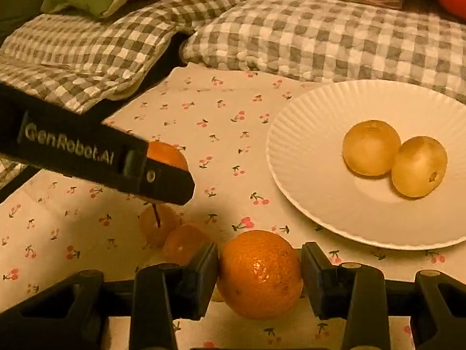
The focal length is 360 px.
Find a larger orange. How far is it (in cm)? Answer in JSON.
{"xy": [260, 269], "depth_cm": 12.9}
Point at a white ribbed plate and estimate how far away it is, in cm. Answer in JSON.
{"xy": [365, 210], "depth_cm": 25.7}
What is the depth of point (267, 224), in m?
0.282
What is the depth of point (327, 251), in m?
0.257
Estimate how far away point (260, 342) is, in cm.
20.9
